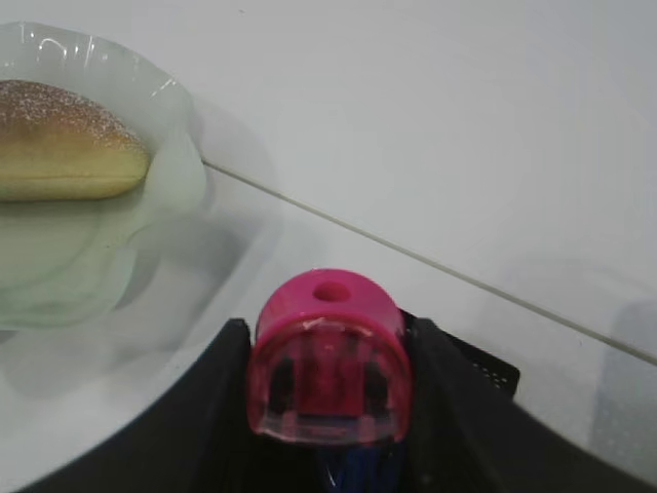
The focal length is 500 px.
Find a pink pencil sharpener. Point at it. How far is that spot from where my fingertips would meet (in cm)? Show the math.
Where the fingertips would meet: at (325, 332), depth ≈ 12.1 cm
Pink pencil sharpener: at (329, 359), depth ≈ 10.7 cm
Forward = object depth - fingertip depth = 10.7 - 12.1 = -1.4 cm
Right of the fingertips ≈ 0.1 cm
Down from the fingertips ≈ 0.3 cm
Distance = sqrt(forward^2 + right^2 + down^2) = sqrt((-1.4)^2 + 0.1^2 + 0.3^2) = 1.4 cm
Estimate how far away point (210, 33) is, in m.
0.419
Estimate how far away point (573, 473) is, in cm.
6.2
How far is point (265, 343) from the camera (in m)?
0.107
